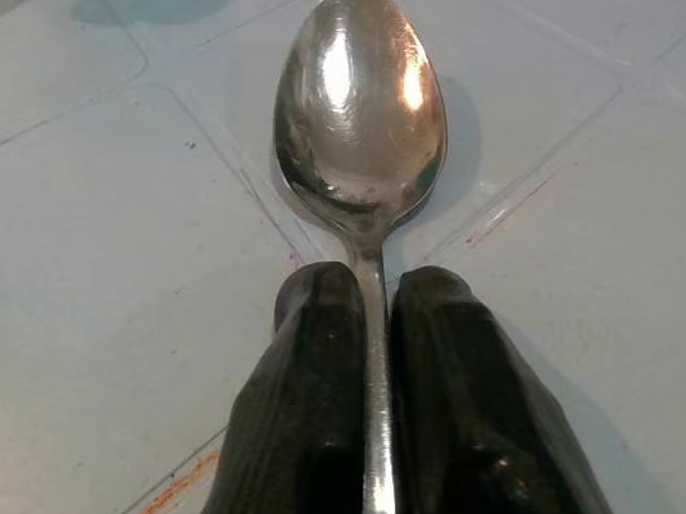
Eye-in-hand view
**Give me the depth of the spoon at pixel x=360, y=103. A rough figure will do. Spell it out.**
Twelve centimetres

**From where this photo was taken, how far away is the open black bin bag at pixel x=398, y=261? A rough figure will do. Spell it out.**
No open black bin bag in view

**Can you tell if the spot at pixel x=405, y=130 is more than 5.2 centimetres away from the camera? Yes or no?**
Yes

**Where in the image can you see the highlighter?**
No highlighter visible

